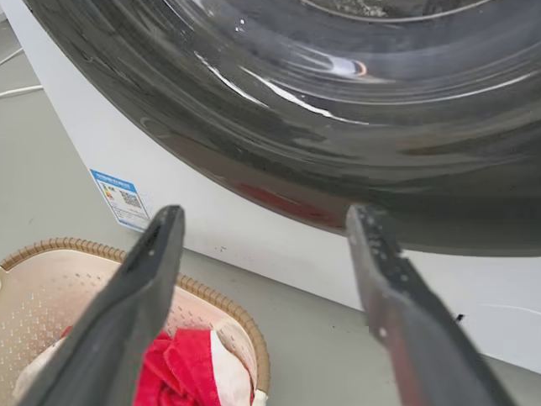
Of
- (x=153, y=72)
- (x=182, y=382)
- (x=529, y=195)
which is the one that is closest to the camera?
(x=529, y=195)

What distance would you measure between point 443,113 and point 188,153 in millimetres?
191

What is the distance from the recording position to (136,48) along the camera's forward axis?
0.957ft

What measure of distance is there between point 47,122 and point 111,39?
0.644m

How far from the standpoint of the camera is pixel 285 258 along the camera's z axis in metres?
0.466

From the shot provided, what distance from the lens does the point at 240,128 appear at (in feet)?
0.985

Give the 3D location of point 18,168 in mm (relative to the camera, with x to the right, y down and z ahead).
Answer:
(-465, -63, 742)

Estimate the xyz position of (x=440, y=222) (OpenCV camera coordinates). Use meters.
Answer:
(0.102, 0.012, 0.254)

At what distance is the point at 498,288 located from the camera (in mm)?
350

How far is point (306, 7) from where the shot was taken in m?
0.272

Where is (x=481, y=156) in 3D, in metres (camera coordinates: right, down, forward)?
(0.114, -0.025, 0.226)

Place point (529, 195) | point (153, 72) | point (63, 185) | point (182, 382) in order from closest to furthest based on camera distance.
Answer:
point (529, 195)
point (153, 72)
point (182, 382)
point (63, 185)

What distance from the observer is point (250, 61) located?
28.3 cm

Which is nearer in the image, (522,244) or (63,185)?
(522,244)

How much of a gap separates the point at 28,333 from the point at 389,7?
497 mm

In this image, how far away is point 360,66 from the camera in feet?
0.857

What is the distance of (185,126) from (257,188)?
7.4 centimetres

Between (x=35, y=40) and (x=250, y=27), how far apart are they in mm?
215

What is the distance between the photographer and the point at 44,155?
761mm

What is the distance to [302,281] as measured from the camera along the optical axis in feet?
1.613

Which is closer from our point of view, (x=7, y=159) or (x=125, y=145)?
(x=125, y=145)

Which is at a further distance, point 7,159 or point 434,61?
point 7,159

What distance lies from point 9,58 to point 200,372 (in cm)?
101.1
